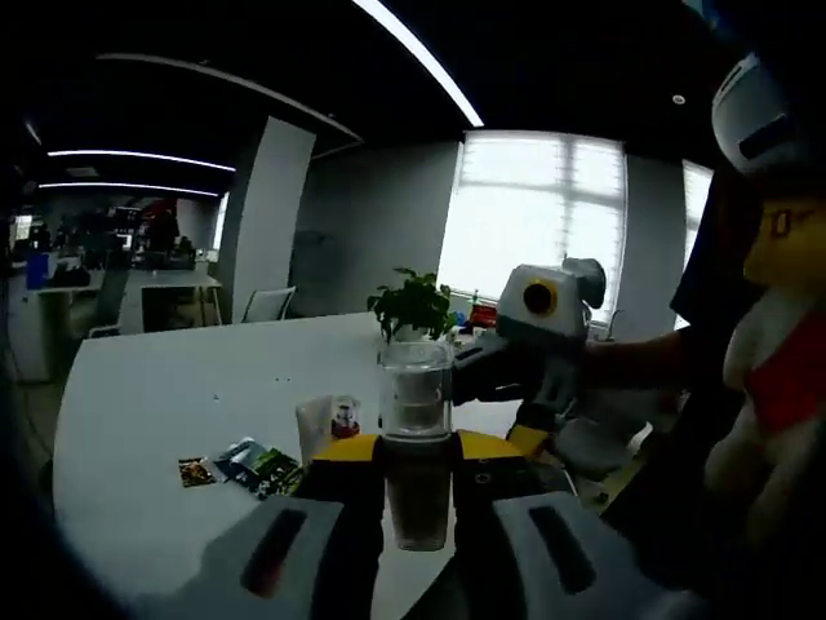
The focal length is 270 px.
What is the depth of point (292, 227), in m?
2.906
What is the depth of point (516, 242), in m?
2.430
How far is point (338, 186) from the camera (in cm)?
337.3
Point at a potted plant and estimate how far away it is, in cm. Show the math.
Location: (417, 306)
Opposite edges: (368, 306), (449, 301)
Apparent size = √((449 - 368)² + (306 - 301)²) = 81 px
True size ≈ 36.7 cm
Depth = focal length × true size / apparent size = 270 × 36.7 / 81 = 122.3 cm
